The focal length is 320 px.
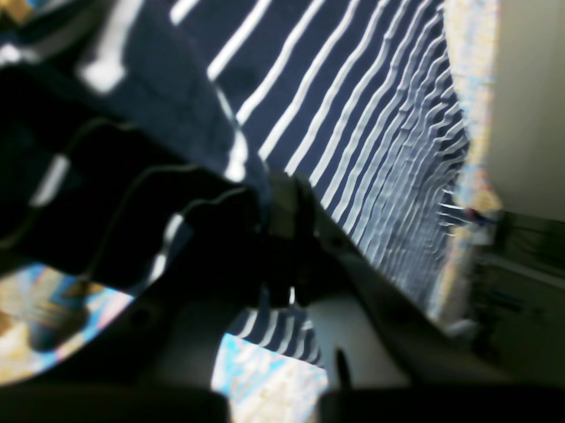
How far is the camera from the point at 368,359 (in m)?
0.067

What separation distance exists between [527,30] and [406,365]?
0.851 metres

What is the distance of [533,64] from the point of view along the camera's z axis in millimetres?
684

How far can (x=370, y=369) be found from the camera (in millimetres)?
66

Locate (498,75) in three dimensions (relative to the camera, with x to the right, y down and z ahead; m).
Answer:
(0.492, -0.311, 0.734)

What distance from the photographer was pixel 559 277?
1467mm

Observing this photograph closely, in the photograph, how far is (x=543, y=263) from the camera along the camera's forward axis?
147.5 centimetres

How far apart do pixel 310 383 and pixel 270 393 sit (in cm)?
6.2

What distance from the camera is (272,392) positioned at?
257 millimetres

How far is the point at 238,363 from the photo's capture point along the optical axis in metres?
0.217

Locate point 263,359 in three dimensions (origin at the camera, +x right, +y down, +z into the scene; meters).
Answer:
(-0.014, 0.110, 0.237)

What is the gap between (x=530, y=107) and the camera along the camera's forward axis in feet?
2.456

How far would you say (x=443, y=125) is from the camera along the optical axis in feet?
1.490

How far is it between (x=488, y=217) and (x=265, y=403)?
101.5 centimetres

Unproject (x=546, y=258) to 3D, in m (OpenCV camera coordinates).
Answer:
(1.195, 0.215, 1.448)

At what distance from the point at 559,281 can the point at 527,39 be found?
1326 millimetres
